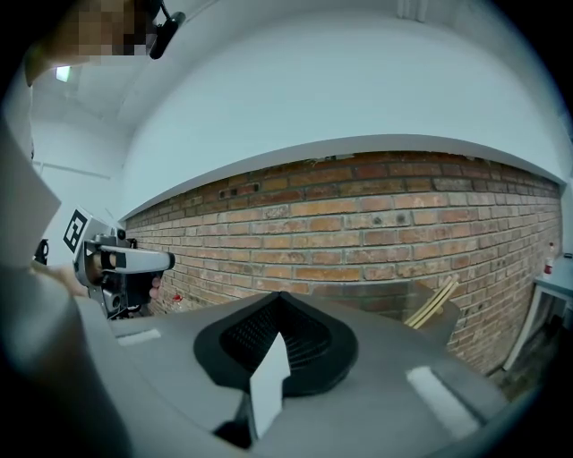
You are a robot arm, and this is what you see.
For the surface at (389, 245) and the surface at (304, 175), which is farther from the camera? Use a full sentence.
In terms of distance to the camera, between the surface at (389, 245) and the surface at (304, 175) the larger belongs to the surface at (304, 175).

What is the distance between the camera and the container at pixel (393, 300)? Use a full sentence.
The camera's distance to the container at pixel (393, 300) comes out to 36.1 cm.

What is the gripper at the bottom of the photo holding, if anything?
Nothing that can be clearly seen

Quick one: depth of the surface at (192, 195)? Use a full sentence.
In this image, the depth of the surface at (192, 195) is roughly 71.4 cm.

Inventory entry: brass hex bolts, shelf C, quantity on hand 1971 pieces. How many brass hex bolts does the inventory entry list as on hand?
1971 pieces

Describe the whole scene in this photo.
A wide, fisheye view shows a grey table with a black, basket-like container on it, in front of a brick wall with a white wall above. Another gripper device with a black and white square marker is at the left, and a blurred face is at the top left. Part of another table is visible at the far right.

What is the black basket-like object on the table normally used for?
Holding or draining things

